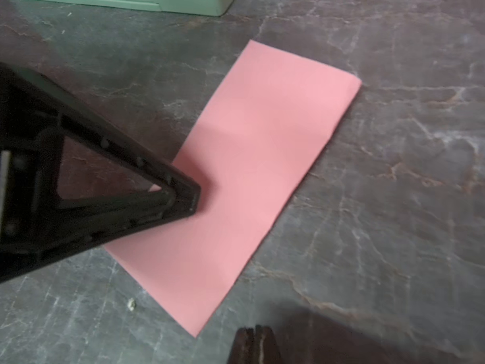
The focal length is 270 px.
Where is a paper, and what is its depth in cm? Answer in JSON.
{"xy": [263, 128], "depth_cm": 15.5}
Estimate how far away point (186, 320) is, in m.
0.119
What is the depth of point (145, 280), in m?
0.131
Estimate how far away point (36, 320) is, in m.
0.133
